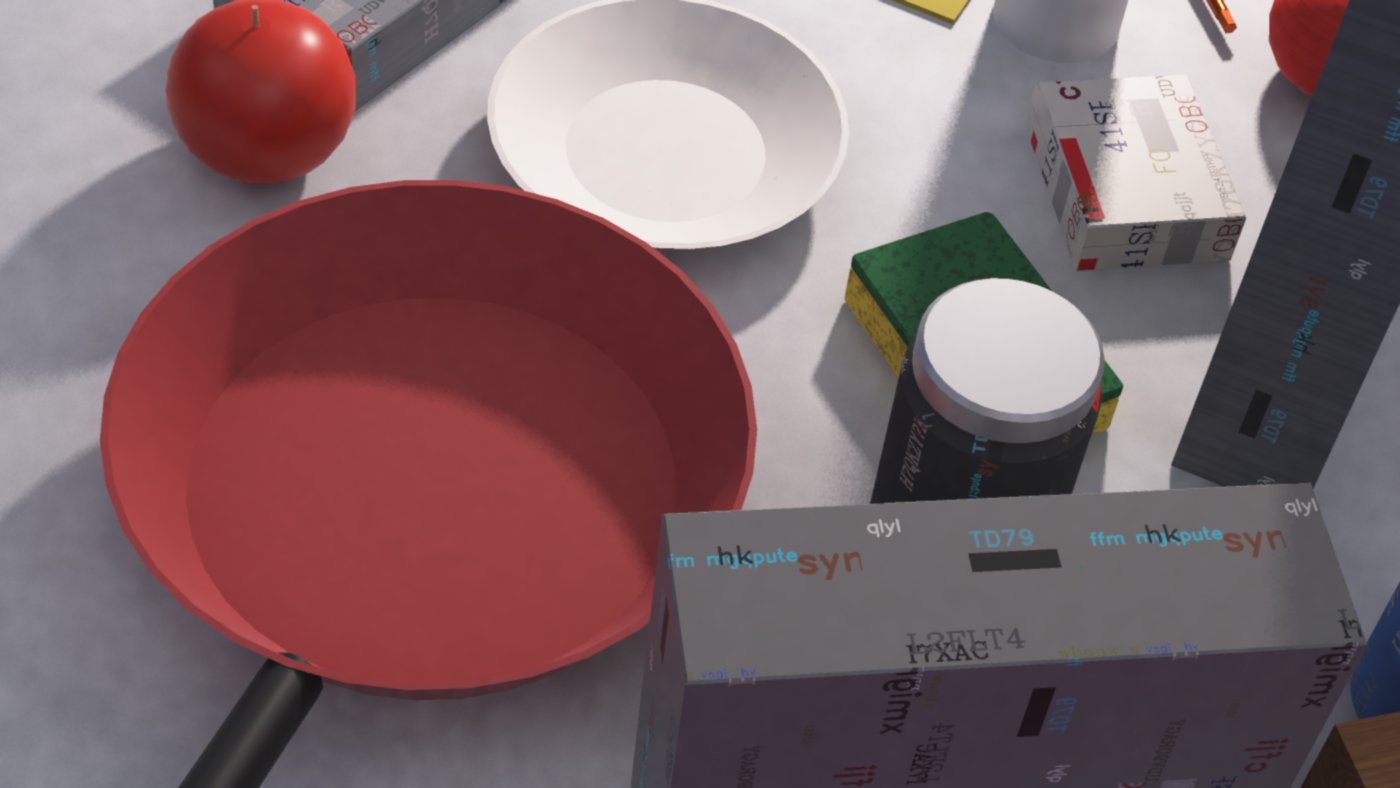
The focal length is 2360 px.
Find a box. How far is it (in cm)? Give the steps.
Pixel: (1133, 172)
Edge pixels: (1043, 177), (1224, 165)
Size in pixels = sqrt((1224 - 1043)^2 + (177 - 165)^2) = 181 px
Physical size: about 7.7 cm
Distance = focal length * physical size / size in pixels = 2360 * 7.7 / 181 = 100.4 cm
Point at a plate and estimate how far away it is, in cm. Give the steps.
Pixel: (670, 119)
Edge pixels: (514, 48), (829, 185)
Size in pixels = sqrt((829 - 514)^2 + (185 - 48)^2) = 344 px
Physical size: about 15.3 cm
Distance = focal length * physical size / size in pixels = 2360 * 15.3 / 344 = 105.0 cm
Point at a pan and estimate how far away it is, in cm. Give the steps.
Pixel: (417, 444)
Edge pixels: (135, 549), (723, 323)
Size in pixels = sqrt((723 - 135)^2 + (549 - 323)^2) = 630 px
Physical size: about 23.8 cm
Distance = focal length * physical size / size in pixels = 2360 * 23.8 / 630 = 89.2 cm
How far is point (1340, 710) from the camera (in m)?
0.875
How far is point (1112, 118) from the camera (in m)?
1.027
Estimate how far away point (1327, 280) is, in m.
0.839
